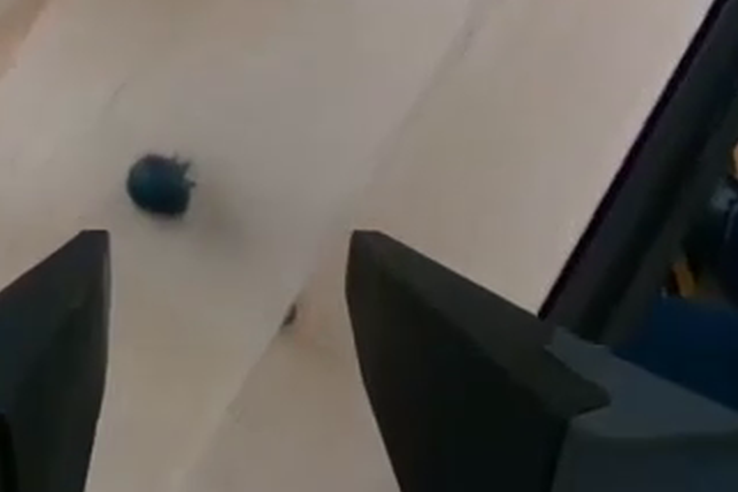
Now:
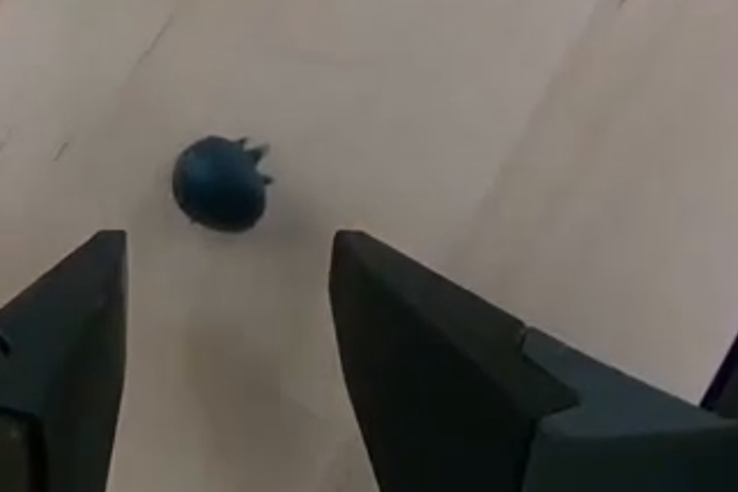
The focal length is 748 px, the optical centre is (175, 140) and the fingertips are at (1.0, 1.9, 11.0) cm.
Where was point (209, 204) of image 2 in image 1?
[151, 201]
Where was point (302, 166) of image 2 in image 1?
[221, 173]
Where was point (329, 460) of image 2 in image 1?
[250, 367]
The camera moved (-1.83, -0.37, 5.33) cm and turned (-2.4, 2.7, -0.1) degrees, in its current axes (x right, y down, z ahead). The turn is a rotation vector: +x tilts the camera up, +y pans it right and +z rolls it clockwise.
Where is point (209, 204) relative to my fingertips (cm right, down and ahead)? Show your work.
In image 1: (151, 201)
Lens distortion: small
Without the rotation = (151, 201) rotated by (2.4, -2.7, 0.1) degrees = (116, 170)
Shift in x = 116 - 209 = -93 px
Pixels from centre = 116 - 175 = -59 px
Depth = (focal length * move right - pixels from centre * move ahead) / shift = (748 * (-1.83) - (-59) * 5.33) / (-93) = (-1368.84 - (-314.47)) / (-93) = -1054.37 / (-93) = 11.3 cm
Right of the camera = (x - centre x) * depth / focal length = (209 - 175) * 11.3 / 748 = 0.5 cm
Down from the camera = (y - centre y) * depth / focal length = (204 - 140) * 11.3 / 748 = 1.0 cm
From the fingertips = (right, down, depth) - fingertips = (0.5, 1.0, 11.3) - (1.0, 1.9, 11.0) = (-0.5, -0.9, 0.3) cm
Between the fingers? maybe
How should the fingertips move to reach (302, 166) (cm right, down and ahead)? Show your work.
In image 1: (221, 173)
Lens distortion: small
Without the rotation = (221, 173) rotated by (2.4, -2.7, 0.1) degrees = (186, 142)
Shift in x = 186 - 302 = -116 px
Pixels from centre = 186 - 175 = 11 px
Depth = (focal length * move right - pixels from centre * move ahead) / shift = (748 * (-1.83) - 11 * 5.33) / (-116) = (-1368.84 - 58.63) / (-116) = -1427.47 / (-116) = 12.3 cm
Right of the camera = (x - centre x) * depth / focal length = (302 - 175) * 12.3 / 748 = 2.1 cm
Down from the camera = (y - centre y) * depth / focal length = (166 - 140) * 12.3 / 748 = 0.4 cm
From the fingertips = (right, down, depth) - fingertips = (2.1, 0.4, 12.3) - (1.0, 1.9, 11.0) = (1.1, -1.5, 1.3) cm
Between the fingers? no
